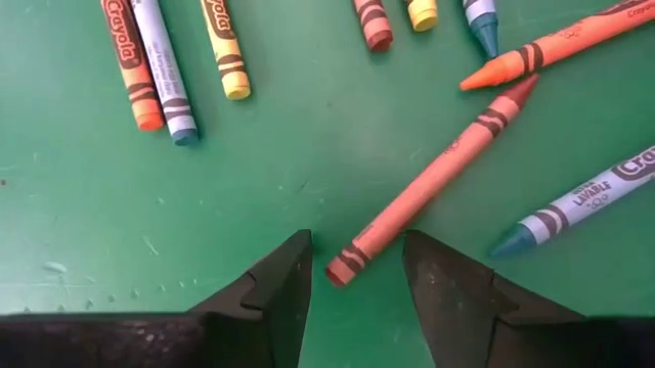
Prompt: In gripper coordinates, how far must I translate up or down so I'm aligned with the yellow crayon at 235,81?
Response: Up by 5.1 cm

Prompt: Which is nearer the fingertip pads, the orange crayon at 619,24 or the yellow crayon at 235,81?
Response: The yellow crayon

